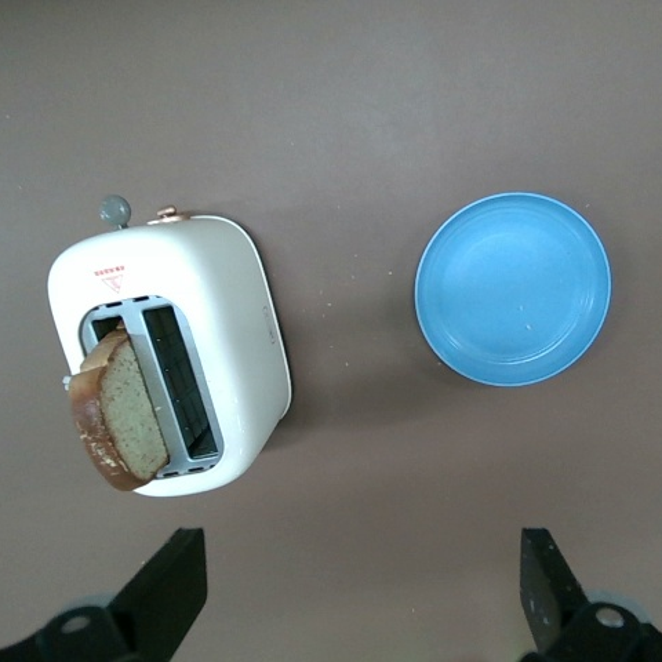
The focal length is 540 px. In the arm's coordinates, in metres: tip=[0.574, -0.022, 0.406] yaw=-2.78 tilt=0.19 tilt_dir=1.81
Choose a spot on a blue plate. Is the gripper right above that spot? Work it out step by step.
Blue plate: pixel (512, 279)
Where the gripper would land: (397, 286)
Gap right in the image ≈ 0.119 m
Gap up in the image ≈ 0.007 m
Image right, in the arm's axes = (cos(yaw), sin(yaw)) = (cos(-2.78), sin(-2.78)) = (-0.935, -0.354)
Image up, in the arm's axes = (-sin(yaw), cos(yaw)) = (0.354, -0.935)
Move = gap right × image right + gap up × image up = 0.119 × (-0.935, -0.354) + 0.007 × (0.354, -0.935) = (-0.109, -0.049) m
Target = tip + move = (0.574, -0.022) + (-0.109, -0.049) = (0.465, -0.071) m
Distance to move = √((-0.109)² + (-0.049)²) = 0.120 m
Lined up (within 0.02 m)? 0.120 ≥ 0.02, so no
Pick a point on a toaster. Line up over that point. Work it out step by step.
Toaster: pixel (181, 276)
Where the gripper would land: (397, 286)
Gap right in the image ≈ -0.157 m
Gap up in the image ≈ 0.042 m
Image right, in the arm's axes = (cos(yaw), sin(yaw)) = (cos(-2.78), sin(-2.78)) = (-0.935, -0.354)
Image up, in the arm's axes = (-sin(yaw), cos(yaw)) = (0.354, -0.935)
Move = gap right × image right + gap up × image up = -0.157 × (-0.935, -0.354) + 0.042 × (0.354, -0.935) = (0.162, 0.016) m
Target = tip + move = (0.574, -0.022) + (0.162, 0.016) = (0.736, -0.006) m
Distance to move = √(0.162² + 0.016²) = 0.163 m
Already lined up (within 0.02 m)? 0.163 ≥ 0.02, so no
